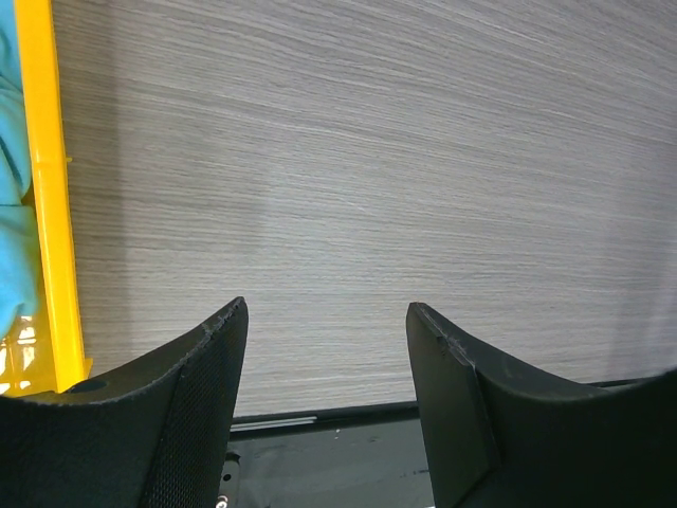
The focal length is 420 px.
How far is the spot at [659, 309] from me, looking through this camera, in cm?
It's 51.3 cm away.
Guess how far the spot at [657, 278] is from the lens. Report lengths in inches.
About 19.5 in.
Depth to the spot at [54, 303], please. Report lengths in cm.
The camera is 19.8 cm from the spot at [54, 303].
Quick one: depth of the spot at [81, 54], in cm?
Looks like 23.0 cm.
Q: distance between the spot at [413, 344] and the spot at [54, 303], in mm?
It comes to 173 mm.
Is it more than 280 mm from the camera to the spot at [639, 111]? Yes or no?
Yes.
